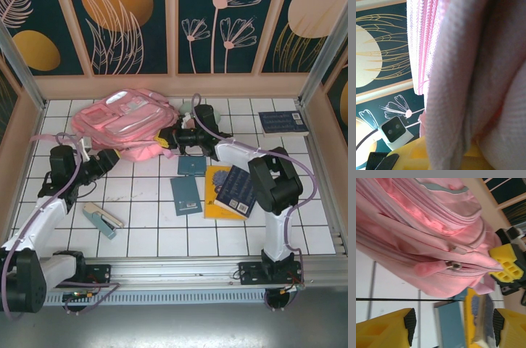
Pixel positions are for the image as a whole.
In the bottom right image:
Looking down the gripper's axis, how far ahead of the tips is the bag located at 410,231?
Approx. 0.050m.
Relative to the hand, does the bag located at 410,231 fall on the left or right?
It's left for the bag located at 410,231.
